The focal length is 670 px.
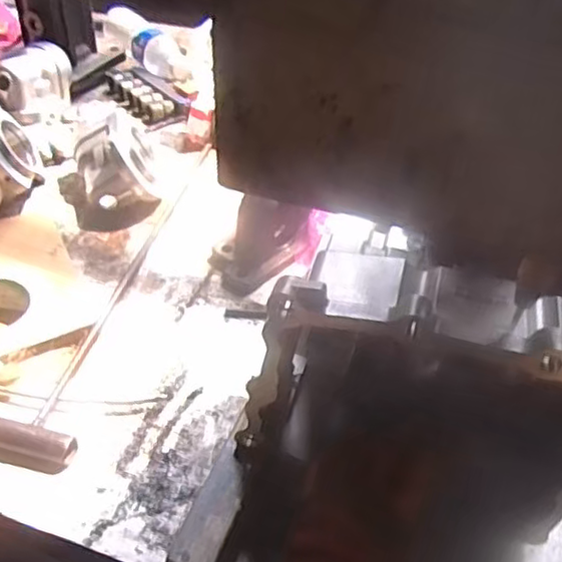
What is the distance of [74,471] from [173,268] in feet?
0.90

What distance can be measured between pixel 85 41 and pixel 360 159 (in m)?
0.92

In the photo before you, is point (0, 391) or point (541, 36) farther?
point (0, 391)

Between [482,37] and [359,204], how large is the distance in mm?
80

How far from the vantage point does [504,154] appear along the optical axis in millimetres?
238

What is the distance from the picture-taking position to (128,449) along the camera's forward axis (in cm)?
57.1

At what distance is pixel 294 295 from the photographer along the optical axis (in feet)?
1.31

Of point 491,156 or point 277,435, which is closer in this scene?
point 491,156

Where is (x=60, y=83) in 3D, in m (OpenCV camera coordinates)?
(-0.314, -0.278, 0.978)

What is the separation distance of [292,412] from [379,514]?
0.11 meters

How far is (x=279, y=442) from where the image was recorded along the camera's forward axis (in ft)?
1.59

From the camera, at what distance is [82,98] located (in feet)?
3.37

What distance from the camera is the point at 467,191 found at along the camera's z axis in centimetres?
25.5

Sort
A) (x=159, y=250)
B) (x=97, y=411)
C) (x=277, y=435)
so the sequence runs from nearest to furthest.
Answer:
(x=277, y=435) < (x=97, y=411) < (x=159, y=250)

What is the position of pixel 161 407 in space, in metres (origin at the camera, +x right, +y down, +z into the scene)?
(-0.110, 0.117, 0.607)

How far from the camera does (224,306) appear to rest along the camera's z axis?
717 mm

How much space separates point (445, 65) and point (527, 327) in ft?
0.71

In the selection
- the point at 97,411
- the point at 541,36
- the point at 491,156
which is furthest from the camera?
the point at 97,411

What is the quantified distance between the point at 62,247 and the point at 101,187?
8.7cm

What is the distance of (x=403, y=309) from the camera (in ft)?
1.27

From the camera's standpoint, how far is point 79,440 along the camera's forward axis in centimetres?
57.2

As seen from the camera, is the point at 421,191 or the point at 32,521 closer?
the point at 421,191

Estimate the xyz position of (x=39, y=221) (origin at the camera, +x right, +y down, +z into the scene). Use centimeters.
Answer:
(-29.0, -6.9, 81.0)
